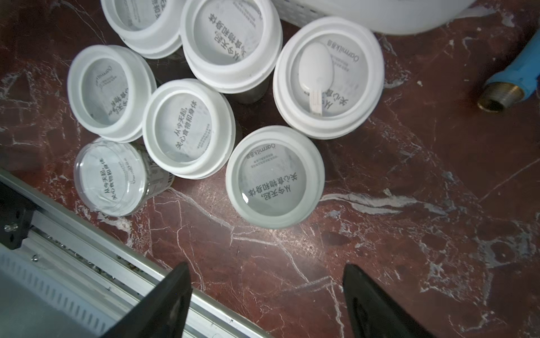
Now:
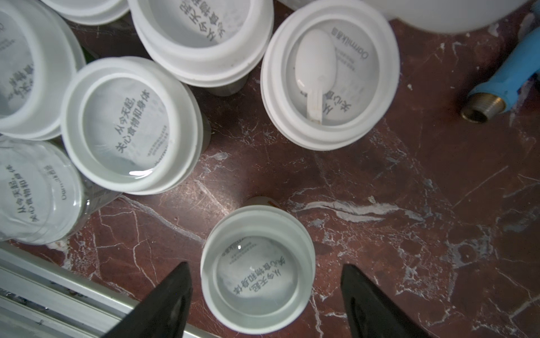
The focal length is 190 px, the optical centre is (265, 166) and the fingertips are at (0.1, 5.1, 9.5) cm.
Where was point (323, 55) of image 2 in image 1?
[320, 61]
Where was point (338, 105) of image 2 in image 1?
[337, 100]
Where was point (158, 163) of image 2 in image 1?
[204, 152]
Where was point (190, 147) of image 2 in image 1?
[227, 138]
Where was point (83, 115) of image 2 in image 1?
[155, 122]
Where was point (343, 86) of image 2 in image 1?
[340, 85]
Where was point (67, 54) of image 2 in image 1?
[147, 82]
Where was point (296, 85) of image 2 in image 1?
[300, 87]
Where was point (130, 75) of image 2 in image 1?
[185, 91]
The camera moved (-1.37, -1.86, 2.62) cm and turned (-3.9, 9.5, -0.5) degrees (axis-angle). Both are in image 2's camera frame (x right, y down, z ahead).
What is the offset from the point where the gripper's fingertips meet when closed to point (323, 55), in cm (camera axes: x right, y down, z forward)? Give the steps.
Match in image 1: (320, 61)
Lens distortion: small
Without the rotation = (320, 61) rotated by (3.9, -9.5, 0.5) degrees = (290, 48)
Shift in x = 290 - 323 = -33 px
Pixels from centre = 290 - 265 = 25 px
Depth = (focal length * move right - pixels from centre * move ahead) / shift = (190 * (-1.37) - 25 * 2.62) / (-33) = (-260.3 - 65.5) / (-33) = -325.8 / (-33) = 9.9 cm
Right of the camera: about 3.0 cm
Down from the camera: about -5.4 cm
From the fingertips = (right, down, depth) - fingertips = (3.0, -5.4, 9.9) - (0.1, 5.1, 9.5) = (2.9, -10.5, 0.4) cm
Between the fingers? no
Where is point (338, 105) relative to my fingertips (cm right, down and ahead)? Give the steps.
Match in image 1: (337, 100)
Lens distortion: small
Without the rotation = (337, 100) rotated by (3.9, -9.5, 0.5) degrees = (305, 89)
Shift in x = 305 - 338 = -33 px
Pixels from centre = 305 - 265 = 40 px
Depth = (focal length * move right - pixels from centre * move ahead) / shift = (190 * (-1.37) - 40 * 2.62) / (-33) = (-260.3 - 104.8) / (-33) = -365.1 / (-33) = 11.1 cm
Right of the camera: about 4.3 cm
Down from the camera: about -3.3 cm
From the fingertips = (right, down, depth) - fingertips = (4.3, -3.3, 11.1) - (0.1, 5.1, 9.5) = (4.2, -8.4, 1.6) cm
Between the fingers? no
